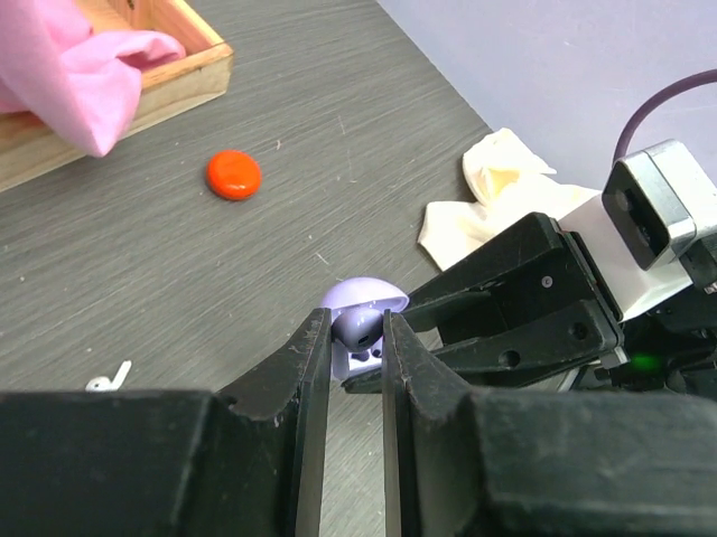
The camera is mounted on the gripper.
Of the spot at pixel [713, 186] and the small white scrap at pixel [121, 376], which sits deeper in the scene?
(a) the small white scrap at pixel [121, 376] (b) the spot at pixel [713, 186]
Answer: a
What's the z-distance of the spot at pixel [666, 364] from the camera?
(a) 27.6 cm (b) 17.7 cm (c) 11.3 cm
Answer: a
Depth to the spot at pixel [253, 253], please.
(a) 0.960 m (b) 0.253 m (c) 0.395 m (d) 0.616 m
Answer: c
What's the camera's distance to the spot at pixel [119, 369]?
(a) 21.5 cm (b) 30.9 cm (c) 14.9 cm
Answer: b
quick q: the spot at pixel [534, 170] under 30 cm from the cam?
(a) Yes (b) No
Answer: b
